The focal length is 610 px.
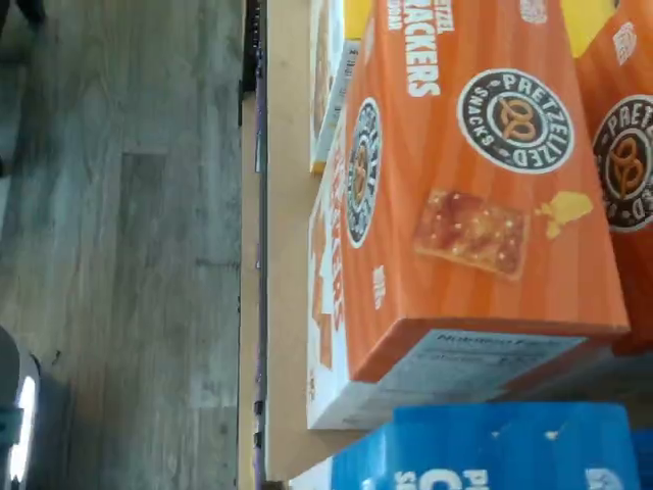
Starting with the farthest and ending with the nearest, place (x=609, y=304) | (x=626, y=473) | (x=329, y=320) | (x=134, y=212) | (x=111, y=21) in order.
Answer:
(x=111, y=21) → (x=134, y=212) → (x=329, y=320) → (x=609, y=304) → (x=626, y=473)

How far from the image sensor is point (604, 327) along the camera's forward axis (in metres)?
0.181

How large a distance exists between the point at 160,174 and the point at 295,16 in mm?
784

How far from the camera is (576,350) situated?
0.200m

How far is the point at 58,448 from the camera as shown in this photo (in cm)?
97.8

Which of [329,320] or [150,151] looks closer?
[329,320]

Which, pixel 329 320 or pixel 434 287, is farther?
pixel 329 320

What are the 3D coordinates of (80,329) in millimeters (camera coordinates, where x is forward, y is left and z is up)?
(1058, 436, -125)

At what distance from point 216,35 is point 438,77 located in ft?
4.162

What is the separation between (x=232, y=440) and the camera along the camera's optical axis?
1029mm

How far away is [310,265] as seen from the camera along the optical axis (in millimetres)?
376

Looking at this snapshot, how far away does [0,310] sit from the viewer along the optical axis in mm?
1048

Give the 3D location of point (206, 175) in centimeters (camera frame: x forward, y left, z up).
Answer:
(122.2, 25.5, 16.1)

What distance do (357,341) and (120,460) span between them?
0.886 metres

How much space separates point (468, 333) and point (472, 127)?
67 millimetres

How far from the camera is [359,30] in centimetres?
31.5

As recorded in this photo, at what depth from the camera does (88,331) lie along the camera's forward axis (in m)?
1.060

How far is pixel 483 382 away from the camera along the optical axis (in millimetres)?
238

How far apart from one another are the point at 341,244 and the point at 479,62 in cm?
9.4

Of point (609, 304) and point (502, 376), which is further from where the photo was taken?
point (502, 376)

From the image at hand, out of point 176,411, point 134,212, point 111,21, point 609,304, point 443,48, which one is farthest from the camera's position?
point 111,21

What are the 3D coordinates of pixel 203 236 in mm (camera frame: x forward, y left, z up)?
(1168, 250, 38)

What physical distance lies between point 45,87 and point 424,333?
127.0 centimetres
